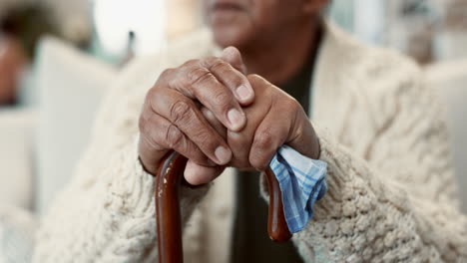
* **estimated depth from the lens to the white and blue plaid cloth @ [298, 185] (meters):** 0.935
